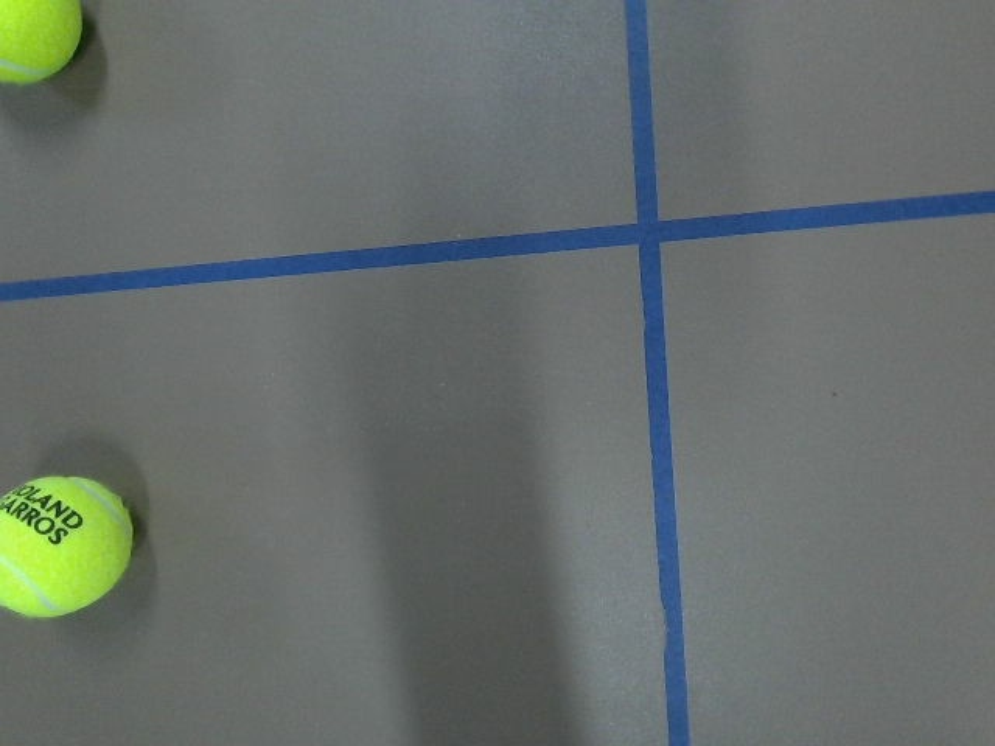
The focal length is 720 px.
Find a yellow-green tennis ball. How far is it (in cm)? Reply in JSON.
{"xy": [64, 524], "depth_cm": 33.8}
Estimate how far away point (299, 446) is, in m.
0.38
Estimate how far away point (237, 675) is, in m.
0.39
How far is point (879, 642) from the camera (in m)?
0.34
